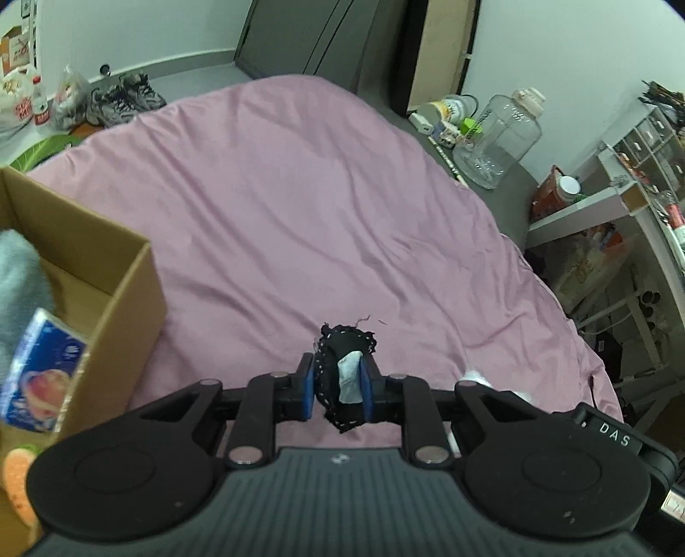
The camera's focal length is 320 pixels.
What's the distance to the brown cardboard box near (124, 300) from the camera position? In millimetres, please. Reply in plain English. The photo places the brown cardboard box near (124, 300) at a depth of 125mm.
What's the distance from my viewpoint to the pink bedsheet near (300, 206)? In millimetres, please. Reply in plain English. The pink bedsheet near (300, 206) appears at a camera distance of 297mm.
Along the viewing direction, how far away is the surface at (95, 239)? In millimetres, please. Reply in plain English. The surface at (95, 239) has a depth from the camera of 141mm.
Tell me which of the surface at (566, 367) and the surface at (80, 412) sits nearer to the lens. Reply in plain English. In this photo, of the surface at (566, 367) and the surface at (80, 412), the one closer to the camera is the surface at (80, 412).
